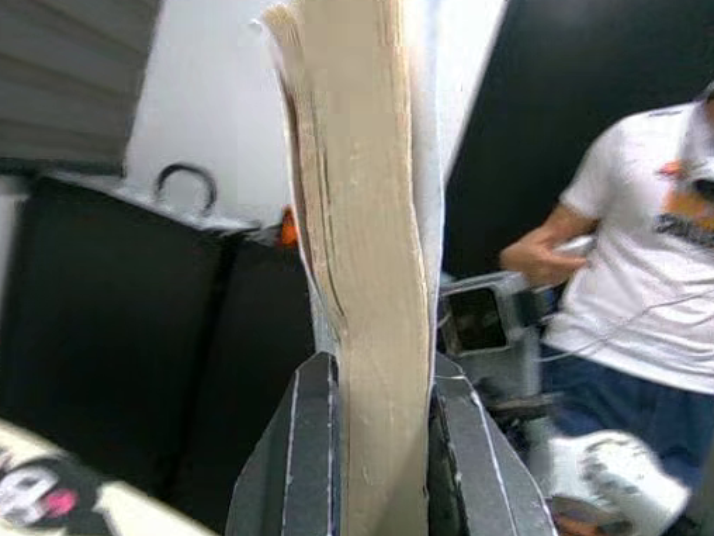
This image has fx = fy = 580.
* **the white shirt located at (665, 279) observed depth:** 110 cm
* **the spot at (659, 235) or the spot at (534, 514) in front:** The spot at (534, 514)
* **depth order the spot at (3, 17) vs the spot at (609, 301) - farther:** The spot at (609, 301)
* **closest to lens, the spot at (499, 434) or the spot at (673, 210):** The spot at (499, 434)
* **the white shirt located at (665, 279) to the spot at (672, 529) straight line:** 81 cm
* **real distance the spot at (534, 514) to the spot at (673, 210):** 116 cm
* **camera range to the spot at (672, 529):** 39 cm
